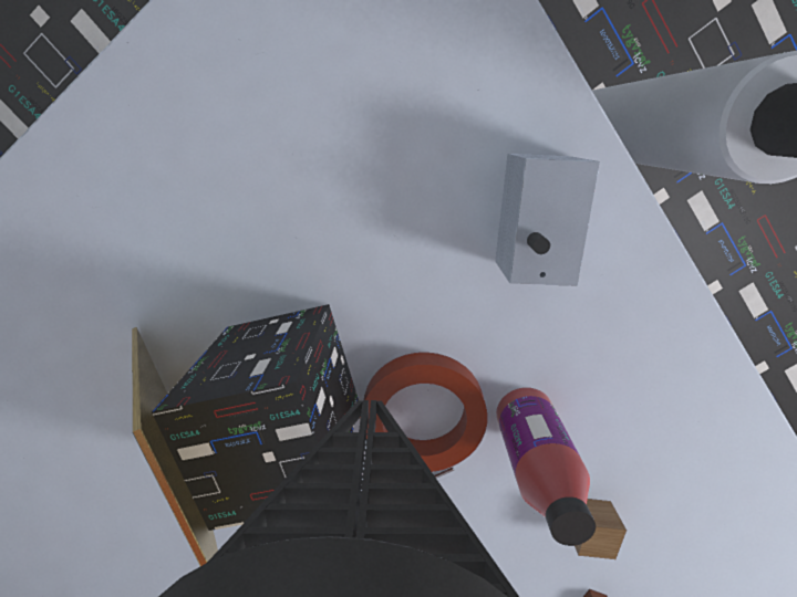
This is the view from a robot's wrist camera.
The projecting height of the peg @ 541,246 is 0.018 m.
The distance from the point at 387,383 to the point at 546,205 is 0.196 m.
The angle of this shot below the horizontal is 70 deg.
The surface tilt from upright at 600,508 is 0 deg.
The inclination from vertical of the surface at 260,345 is 0 deg.
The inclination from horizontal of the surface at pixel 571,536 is 0 deg.
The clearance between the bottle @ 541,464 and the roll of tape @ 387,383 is 0.012 m.
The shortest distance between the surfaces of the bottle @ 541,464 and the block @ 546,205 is 0.118 m.
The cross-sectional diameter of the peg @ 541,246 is 0.012 m.
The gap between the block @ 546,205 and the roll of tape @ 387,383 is 0.096 m.
